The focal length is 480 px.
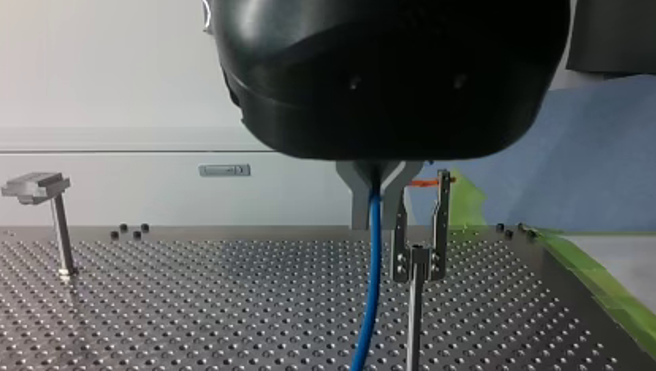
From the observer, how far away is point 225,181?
1.13m

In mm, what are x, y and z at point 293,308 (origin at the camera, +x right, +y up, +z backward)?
(-32, -116, -452)

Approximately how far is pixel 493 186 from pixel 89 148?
0.90 metres

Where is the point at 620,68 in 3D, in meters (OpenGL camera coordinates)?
(0.682, 0.272, -1.127)

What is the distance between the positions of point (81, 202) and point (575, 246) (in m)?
1.05

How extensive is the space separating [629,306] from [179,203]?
3.111 feet

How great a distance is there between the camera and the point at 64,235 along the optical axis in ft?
1.73

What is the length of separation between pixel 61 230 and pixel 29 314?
10.7 centimetres

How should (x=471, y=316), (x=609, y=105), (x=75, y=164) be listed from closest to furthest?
(x=471, y=316) → (x=609, y=105) → (x=75, y=164)

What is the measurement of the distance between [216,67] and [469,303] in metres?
1.08

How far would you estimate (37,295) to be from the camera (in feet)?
1.58

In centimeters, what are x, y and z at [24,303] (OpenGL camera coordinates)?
(-29.1, -11.4, -46.4)

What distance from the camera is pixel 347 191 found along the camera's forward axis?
113.1 centimetres

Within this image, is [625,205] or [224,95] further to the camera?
[224,95]

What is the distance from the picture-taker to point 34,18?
130.8 centimetres

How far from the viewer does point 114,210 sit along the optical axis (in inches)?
45.54

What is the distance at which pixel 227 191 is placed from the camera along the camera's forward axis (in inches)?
44.82

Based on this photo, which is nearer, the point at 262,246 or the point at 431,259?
the point at 431,259

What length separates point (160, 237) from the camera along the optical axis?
2.116ft

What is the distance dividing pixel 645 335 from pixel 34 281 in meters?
0.59

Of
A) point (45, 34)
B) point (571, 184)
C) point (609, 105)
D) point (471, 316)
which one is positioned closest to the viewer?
point (471, 316)

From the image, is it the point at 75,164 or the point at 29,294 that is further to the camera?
the point at 75,164

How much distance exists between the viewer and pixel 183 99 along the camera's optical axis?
1.36 metres
